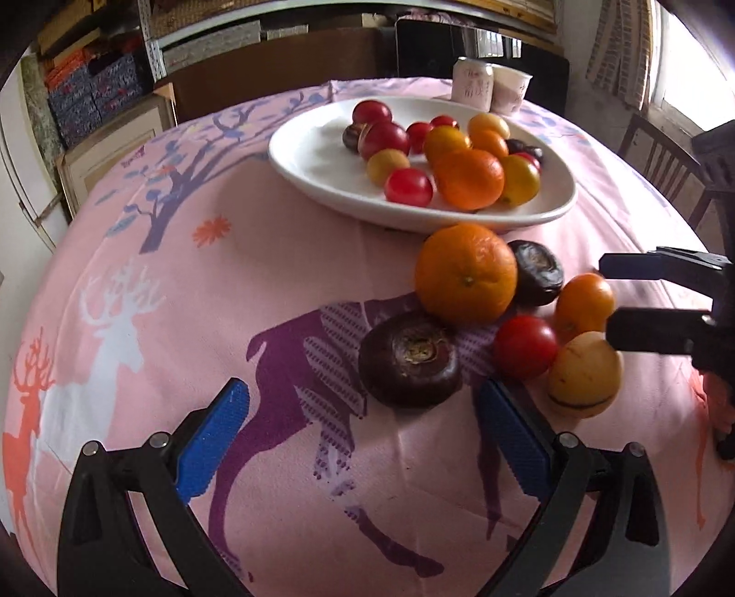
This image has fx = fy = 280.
<question>will need to grip the dark fruit seen at (409,359), how wide is it
Measure in millimetres. No need to be exact. Return JSON.</question>
<answer>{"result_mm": 39}</answer>
<question>depth of the dark fruit seen at (409,359)
Measure in millimetres. No need to be exact. Return JSON.</question>
<answer>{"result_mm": 105}</answer>
<question>What depth would a depth sensor at the camera report for the small orange seen at (465,276) (millimetres)? No need to be exact. Return JSON.</question>
<answer>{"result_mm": 105}</answer>
